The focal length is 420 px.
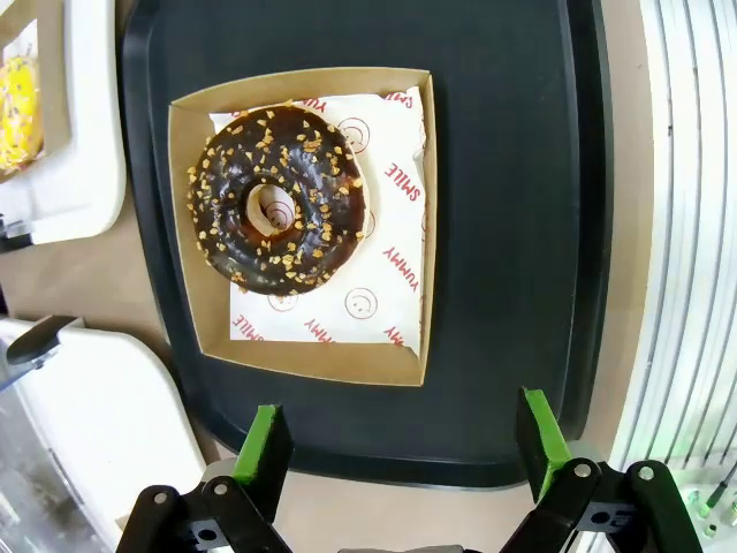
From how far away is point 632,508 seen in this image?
7.5 centimetres

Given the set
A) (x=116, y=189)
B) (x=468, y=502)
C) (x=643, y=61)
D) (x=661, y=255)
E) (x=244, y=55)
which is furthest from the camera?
(x=661, y=255)

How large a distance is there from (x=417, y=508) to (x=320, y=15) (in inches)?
12.96

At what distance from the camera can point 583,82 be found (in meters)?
0.16

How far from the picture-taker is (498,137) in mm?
187

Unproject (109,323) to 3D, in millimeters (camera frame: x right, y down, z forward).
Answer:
(-218, 34, 305)

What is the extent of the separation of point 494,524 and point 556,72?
30.2 cm

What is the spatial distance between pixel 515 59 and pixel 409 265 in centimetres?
11.7

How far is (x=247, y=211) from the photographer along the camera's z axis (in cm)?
19.8

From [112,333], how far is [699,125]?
1.669 feet

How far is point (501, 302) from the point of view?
0.21 m

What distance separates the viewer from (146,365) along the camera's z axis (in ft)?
0.92

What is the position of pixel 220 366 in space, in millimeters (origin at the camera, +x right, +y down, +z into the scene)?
(-105, 60, 281)

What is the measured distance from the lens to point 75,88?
9.06 inches

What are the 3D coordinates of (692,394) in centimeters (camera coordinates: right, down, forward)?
(33.7, 11.6, 32.8)

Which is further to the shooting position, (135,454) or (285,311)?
(135,454)

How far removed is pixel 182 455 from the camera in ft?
1.07

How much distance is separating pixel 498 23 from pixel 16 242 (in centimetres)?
36.7

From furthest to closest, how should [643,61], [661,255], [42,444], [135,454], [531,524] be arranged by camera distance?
[42,444], [135,454], [661,255], [643,61], [531,524]

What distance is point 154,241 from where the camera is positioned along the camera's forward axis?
244mm

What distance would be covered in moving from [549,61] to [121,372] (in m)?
0.37

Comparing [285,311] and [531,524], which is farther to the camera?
[285,311]

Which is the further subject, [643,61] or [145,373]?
[145,373]
